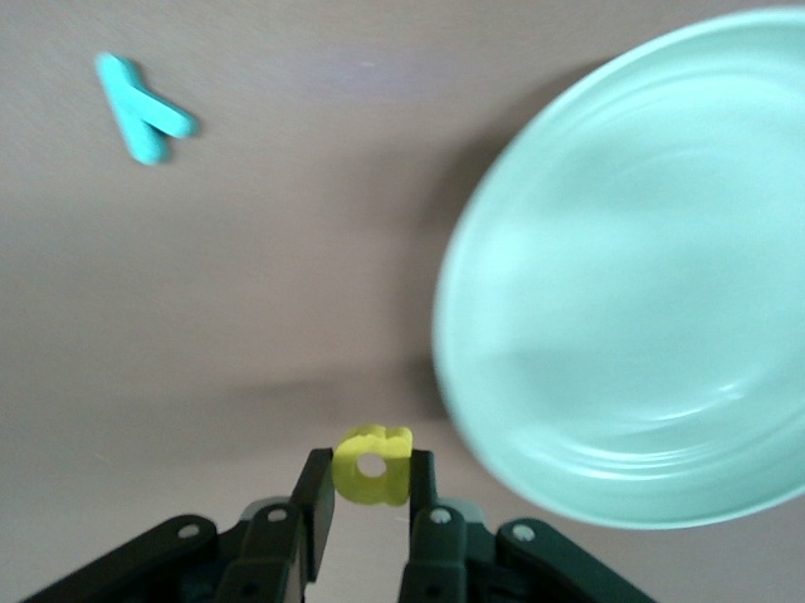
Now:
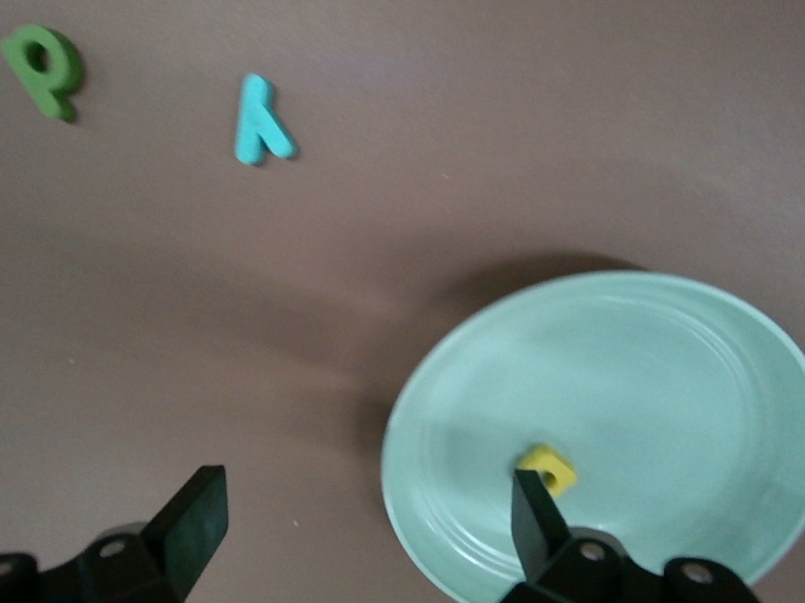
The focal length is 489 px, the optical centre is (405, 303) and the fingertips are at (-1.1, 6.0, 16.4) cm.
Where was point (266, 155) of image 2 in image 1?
[167, 142]
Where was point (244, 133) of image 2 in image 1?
[129, 127]
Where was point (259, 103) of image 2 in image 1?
[126, 85]
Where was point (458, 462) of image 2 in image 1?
[547, 386]
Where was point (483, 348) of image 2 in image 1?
[506, 243]
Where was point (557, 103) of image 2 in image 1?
out of view
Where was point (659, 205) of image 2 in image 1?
out of view
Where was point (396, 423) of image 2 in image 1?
[454, 373]
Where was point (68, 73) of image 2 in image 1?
out of view
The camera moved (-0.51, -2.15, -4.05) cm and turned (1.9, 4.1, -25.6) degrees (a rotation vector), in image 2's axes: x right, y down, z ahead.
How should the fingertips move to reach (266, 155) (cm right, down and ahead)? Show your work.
Match in image 1: (167, 142)
Lens distortion: small
Corrected for the turn = (167, 142) rotated by (-1.9, -4.1, 25.6) degrees = (220, 59)
Parallax in y = 59 - 155 = -96 px
Pixels from centre = 59 - 303 = -244 px
Depth = (focal length · move down - pixels from centre · move ahead) / parallax = (489 · (-2.15) - (-244) · (-4.05)) / (-96) = (-1051.35 - 988.2) / (-96) = -2039.55 / (-96) = 21.2 cm
Right of the camera = (x - centre x) · depth / focal length = (266 - 405) · 21.2 / 489 = -6.0 cm
Down from the camera = (y - centre y) · depth / focal length = (155 - 303) · 21.2 / 489 = -6.4 cm
From the fingertips = (right, down, depth) - fingertips = (-6.0, -6.4, 21.2) - (-1.1, 6.0, 16.4) = (-4.9, -12.4, 4.8) cm
Between the fingers? no
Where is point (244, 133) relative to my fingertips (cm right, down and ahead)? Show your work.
Match in image 1: (129, 127)
Lens distortion: small
Corrected for the turn = (129, 127) rotated by (-1.9, -4.1, 25.6) degrees = (191, 27)
Parallax in y = 27 - 133 = -106 px
Pixels from centre = 27 - 303 = -276 px
Depth = (focal length · move down - pixels from centre · move ahead) / parallax = (489 · (-2.15) - (-276) · (-4.05)) / (-106) = (-1051.35 - 1117.8) / (-106) = -2169.15 / (-106) = 20.5 cm
Right of the camera = (x - centre x) · depth / focal length = (244 - 405) · 20.5 / 489 = -6.7 cm
Down from the camera = (y - centre y) · depth / focal length = (133 - 303) · 20.5 / 489 = -7.1 cm
From the fingertips = (right, down, depth) - fingertips = (-6.7, -7.1, 20.5) - (-1.1, 6.0, 16.4) = (-5.6, -13.1, 4.1) cm
Between the fingers? no
